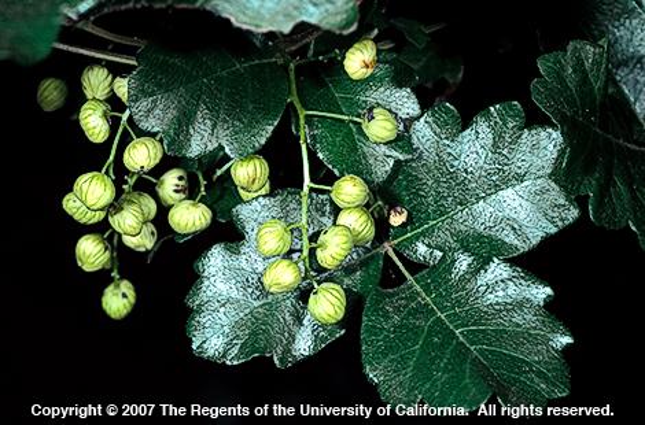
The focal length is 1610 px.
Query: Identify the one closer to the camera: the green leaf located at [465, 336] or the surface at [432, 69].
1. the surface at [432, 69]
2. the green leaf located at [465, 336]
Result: 2
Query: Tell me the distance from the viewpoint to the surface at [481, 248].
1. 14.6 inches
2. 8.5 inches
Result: 2
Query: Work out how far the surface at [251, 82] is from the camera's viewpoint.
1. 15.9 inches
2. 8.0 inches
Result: 2
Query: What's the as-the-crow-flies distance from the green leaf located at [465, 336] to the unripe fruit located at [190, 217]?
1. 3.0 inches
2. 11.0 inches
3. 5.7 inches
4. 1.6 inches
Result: 4
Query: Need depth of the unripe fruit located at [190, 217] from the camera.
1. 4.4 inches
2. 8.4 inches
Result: 2
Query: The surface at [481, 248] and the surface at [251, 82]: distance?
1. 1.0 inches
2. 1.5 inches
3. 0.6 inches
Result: 2
